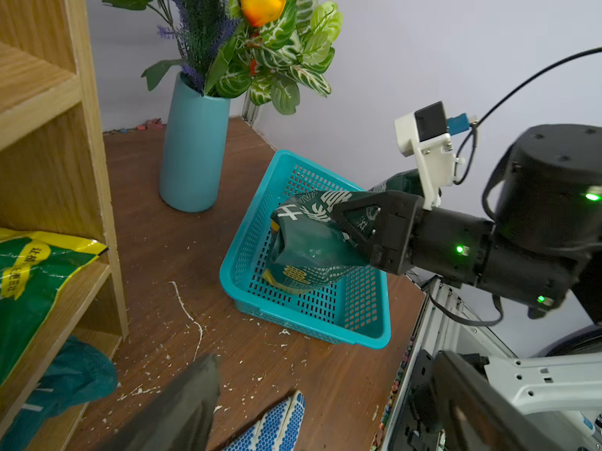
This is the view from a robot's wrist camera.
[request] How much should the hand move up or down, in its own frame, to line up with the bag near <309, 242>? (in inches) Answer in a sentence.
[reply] The up/down offset of the bag near <309, 242> from the tool axis, in the end effector's frame, is 1.9 inches down.
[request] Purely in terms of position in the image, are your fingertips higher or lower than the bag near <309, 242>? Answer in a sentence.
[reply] The fingertips are lower in the image.
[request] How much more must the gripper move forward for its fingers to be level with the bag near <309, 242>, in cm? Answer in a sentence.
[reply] For the fingertips to be even with the bag near <309, 242>, the arm must advance 16.1 centimetres.
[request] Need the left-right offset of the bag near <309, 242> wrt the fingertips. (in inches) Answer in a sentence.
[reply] The side offset from the fingertips to the bag near <309, 242> works out to 0.5 inches left.
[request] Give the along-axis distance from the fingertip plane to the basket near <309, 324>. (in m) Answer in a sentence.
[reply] The remaining forward travel before the fingers are even with the basket near <309, 324> is 0.189 metres.
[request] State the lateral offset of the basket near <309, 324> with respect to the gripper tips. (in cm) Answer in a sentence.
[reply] Relative to the jaws, the side-to-side position of the basket near <309, 324> is 1.7 centimetres left.
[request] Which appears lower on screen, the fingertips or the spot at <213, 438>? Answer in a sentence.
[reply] The spot at <213, 438> is lower in the shot.
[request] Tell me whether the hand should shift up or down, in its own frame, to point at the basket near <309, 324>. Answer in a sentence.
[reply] In the gripper frame, pointing straight at the basket near <309, 324> requires the gripper to move down.
